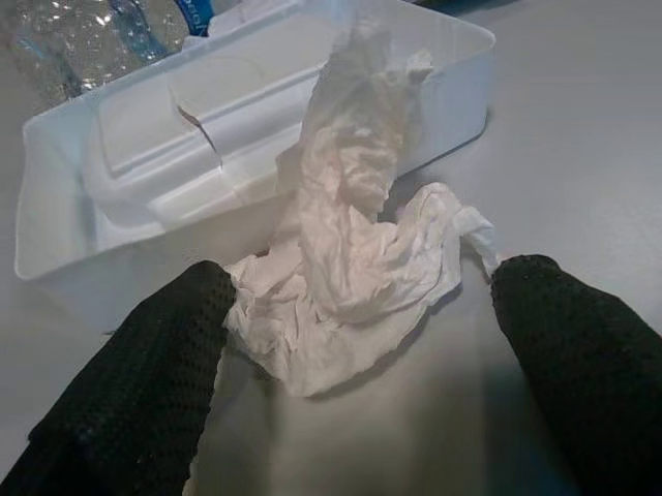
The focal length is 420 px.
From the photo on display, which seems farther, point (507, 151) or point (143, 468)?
point (507, 151)

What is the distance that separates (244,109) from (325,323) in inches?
3.11

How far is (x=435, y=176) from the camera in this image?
0.132 meters

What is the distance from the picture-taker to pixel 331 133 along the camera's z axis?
9.2 cm

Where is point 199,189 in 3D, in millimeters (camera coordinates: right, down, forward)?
(-42, -19, 131)

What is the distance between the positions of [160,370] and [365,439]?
0.045 metres

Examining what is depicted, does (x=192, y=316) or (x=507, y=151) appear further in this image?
(x=507, y=151)

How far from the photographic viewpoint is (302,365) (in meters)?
0.086

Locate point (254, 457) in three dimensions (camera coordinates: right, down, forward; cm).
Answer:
(-1.7, 4.4, 8.8)

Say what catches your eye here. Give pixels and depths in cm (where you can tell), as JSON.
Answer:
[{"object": "white plastic container", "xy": [156, 135], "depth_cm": 13.6}, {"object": "crumpled white tissue", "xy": [341, 259], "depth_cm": 8.5}, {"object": "crushed clear bottle", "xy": [94, 42]}]

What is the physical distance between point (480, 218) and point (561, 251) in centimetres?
2.7

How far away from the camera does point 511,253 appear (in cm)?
10.5

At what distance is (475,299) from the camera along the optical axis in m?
0.098

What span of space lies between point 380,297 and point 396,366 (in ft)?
0.063

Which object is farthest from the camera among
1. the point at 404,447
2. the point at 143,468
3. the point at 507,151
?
the point at 507,151

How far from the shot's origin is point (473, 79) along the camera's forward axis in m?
0.121

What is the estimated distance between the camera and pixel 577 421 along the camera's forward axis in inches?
2.66

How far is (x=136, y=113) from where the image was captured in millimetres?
151
